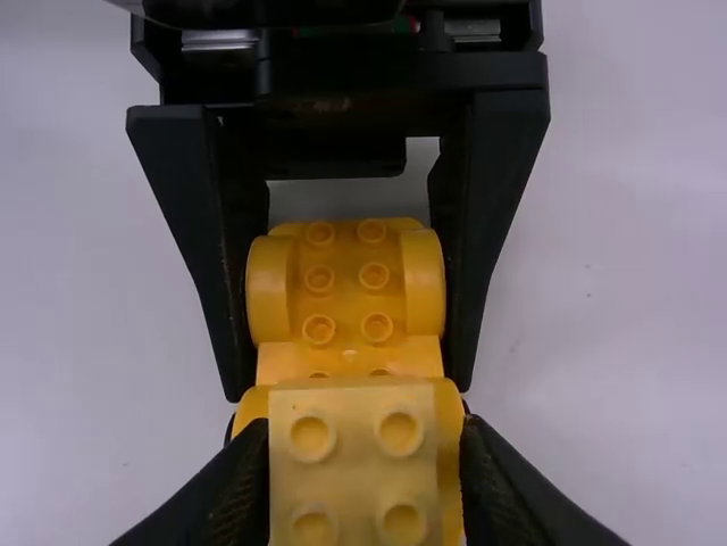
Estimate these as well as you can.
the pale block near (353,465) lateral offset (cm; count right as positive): -0.3
